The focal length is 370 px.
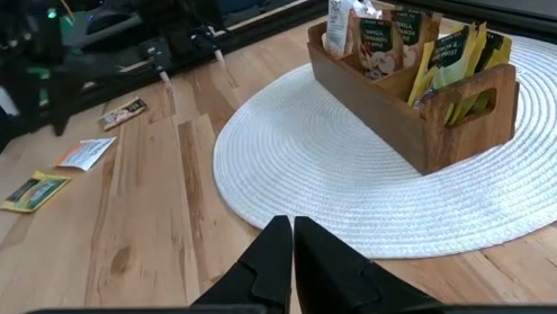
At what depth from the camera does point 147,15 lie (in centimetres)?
62.0

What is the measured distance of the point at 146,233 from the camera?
0.324m

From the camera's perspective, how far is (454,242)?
0.234 meters

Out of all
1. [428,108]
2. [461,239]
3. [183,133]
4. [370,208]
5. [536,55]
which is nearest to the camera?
[461,239]

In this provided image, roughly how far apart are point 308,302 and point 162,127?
0.451 m

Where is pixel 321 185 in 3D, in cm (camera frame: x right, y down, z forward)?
(3.6, 2.4, 31.2)

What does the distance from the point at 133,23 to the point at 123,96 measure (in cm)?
32.7

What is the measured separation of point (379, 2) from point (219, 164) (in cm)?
47.4

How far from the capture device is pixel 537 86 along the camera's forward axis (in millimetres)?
339

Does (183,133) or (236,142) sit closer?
(236,142)

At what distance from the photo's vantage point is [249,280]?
6.6cm

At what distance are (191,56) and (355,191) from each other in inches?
18.78

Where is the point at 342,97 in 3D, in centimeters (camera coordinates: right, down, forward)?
(6.8, -6.3, 39.8)

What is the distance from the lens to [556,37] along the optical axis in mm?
391

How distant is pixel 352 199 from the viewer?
28.8cm

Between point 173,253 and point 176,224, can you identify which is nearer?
point 173,253

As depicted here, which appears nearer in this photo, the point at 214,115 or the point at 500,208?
the point at 500,208

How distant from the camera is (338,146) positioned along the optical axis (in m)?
0.349

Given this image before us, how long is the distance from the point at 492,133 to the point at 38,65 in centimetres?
42.9

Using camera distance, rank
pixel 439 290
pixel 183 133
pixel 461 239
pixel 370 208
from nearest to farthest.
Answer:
pixel 439 290
pixel 461 239
pixel 370 208
pixel 183 133

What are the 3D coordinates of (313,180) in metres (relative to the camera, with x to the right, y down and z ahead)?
(0.030, 0.021, 0.320)

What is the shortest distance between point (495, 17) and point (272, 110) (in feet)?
0.950

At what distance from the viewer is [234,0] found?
2.921 metres
